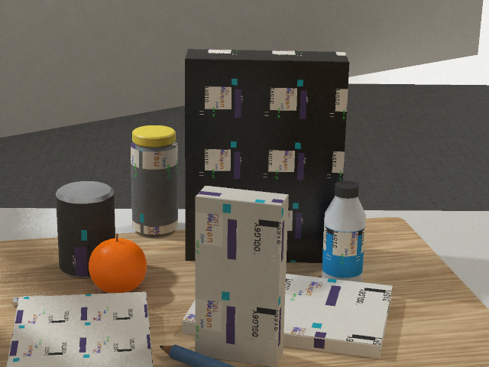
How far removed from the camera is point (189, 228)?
1312 mm

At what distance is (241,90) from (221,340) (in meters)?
0.34

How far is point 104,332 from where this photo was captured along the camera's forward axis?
42.55 inches

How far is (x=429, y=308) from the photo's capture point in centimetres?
120.9

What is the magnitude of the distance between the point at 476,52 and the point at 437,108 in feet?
4.72

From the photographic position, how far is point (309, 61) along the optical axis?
4.051 feet

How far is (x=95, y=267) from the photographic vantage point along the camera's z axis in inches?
47.38

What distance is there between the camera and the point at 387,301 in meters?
1.19

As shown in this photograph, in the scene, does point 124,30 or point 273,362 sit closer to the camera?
point 273,362

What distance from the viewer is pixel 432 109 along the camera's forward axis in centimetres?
526.1

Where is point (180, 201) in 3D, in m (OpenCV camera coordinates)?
(-0.253, 0.071, 3.912)

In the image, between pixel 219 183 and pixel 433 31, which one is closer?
pixel 219 183

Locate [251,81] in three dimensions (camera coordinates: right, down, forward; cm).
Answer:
(0.9, -12.9, 124.4)

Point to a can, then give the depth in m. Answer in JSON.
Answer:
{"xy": [82, 224], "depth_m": 1.240}

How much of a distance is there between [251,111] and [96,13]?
3.67 meters

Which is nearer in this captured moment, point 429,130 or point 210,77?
point 210,77

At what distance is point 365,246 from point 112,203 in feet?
1.20

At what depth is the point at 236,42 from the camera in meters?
5.33
